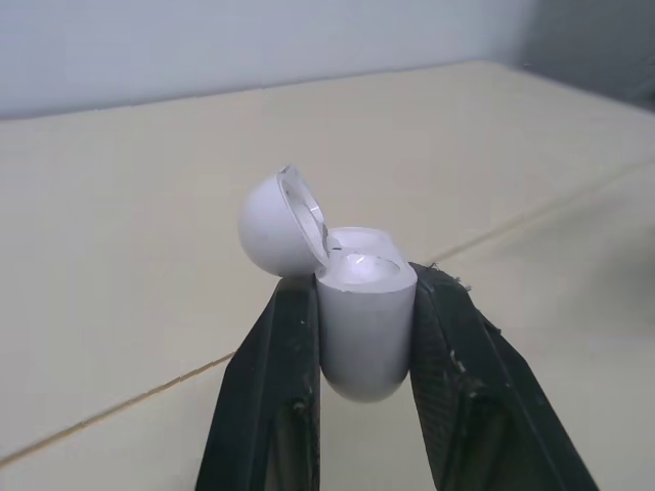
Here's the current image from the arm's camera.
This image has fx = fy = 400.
### Width across the lid @ (282,232), please.
[A] 4.0 centimetres
[B] 1.9 centimetres
[B]

### From this vantage point, how far off is the lid @ (282,232)?
[A] 8.0 centimetres
[B] 13.6 centimetres
[A]

